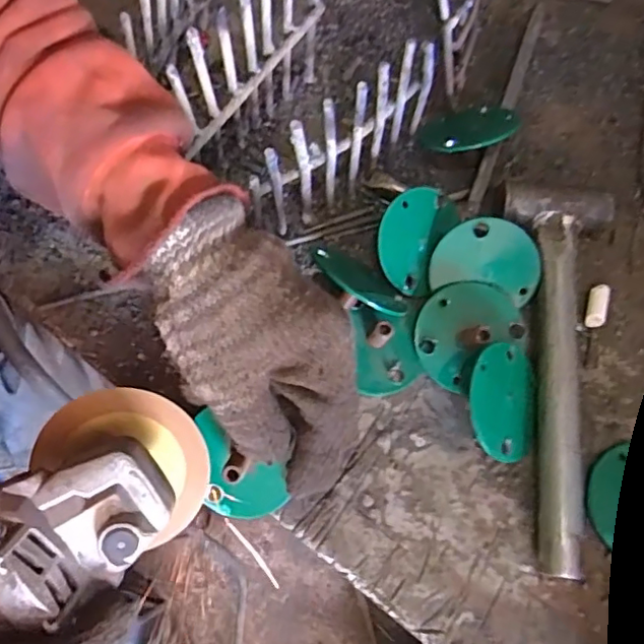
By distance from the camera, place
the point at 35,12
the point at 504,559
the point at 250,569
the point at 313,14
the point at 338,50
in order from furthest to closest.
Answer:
the point at 250,569
the point at 338,50
the point at 313,14
the point at 504,559
the point at 35,12

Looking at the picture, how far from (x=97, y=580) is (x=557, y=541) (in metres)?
0.234

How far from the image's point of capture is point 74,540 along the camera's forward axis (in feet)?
0.897

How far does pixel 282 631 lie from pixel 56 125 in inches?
40.23

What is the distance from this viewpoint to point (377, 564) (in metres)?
0.332

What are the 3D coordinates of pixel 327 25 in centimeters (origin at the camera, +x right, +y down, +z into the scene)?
(0.4, -22.9, 46.1)

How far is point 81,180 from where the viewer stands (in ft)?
0.919

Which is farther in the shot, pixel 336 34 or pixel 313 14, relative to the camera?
pixel 336 34

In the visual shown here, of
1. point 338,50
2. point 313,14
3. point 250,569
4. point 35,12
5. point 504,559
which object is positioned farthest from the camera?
point 250,569

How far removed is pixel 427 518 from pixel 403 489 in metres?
0.021

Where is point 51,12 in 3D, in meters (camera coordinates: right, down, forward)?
(-0.123, -0.140, 0.270)

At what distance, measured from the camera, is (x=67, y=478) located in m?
0.278

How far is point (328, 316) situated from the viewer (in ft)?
0.950

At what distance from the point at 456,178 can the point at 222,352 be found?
0.228 m

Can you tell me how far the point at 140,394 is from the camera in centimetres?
33.0

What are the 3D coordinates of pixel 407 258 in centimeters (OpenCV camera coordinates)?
(5.5, -4.0, 38.0)

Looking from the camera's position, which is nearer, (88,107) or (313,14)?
(88,107)

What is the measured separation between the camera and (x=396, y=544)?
0.337m

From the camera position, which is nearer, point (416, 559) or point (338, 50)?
point (416, 559)

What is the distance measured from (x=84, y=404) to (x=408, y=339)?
194 millimetres

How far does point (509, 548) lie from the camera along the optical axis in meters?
0.337

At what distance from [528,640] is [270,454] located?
0.170 m

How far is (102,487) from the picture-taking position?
0.280m
